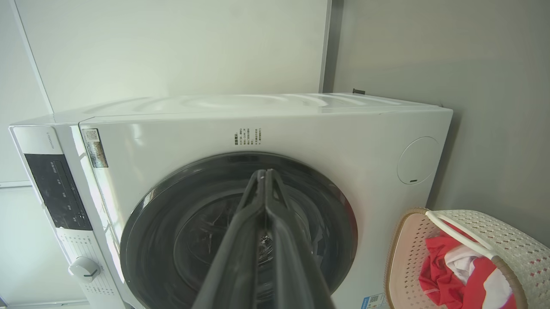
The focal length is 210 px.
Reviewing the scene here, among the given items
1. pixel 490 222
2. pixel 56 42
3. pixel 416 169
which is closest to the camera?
pixel 490 222

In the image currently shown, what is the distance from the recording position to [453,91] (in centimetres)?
44.8

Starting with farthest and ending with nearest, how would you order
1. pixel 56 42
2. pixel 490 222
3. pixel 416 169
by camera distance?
1. pixel 56 42
2. pixel 416 169
3. pixel 490 222

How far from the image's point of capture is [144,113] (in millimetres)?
376

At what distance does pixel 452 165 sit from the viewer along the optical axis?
1.506ft

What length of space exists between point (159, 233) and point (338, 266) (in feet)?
1.306

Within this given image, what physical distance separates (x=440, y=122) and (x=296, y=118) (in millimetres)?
308

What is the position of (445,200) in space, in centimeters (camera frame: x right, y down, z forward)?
(39.2, 6.8, 47.7)

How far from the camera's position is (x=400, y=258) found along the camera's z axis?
47.5 centimetres

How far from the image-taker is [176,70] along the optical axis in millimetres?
832

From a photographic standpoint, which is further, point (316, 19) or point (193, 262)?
point (316, 19)

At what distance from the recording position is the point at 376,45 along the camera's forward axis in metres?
0.703

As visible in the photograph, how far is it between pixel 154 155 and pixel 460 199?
62.1cm

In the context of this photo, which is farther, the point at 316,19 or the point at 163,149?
the point at 316,19

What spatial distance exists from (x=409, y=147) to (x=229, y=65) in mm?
739

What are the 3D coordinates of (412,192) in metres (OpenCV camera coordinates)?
(0.314, 0.049, 0.479)

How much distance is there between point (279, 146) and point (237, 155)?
0.260ft

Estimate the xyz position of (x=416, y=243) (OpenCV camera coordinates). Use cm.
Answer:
(30.8, 15.7, 45.4)

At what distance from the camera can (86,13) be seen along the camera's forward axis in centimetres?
70.5

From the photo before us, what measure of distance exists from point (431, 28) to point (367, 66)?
0.271 meters

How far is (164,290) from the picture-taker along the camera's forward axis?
46.3cm

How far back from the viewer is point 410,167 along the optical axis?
1.491 feet

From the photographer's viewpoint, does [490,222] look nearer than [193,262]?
Yes
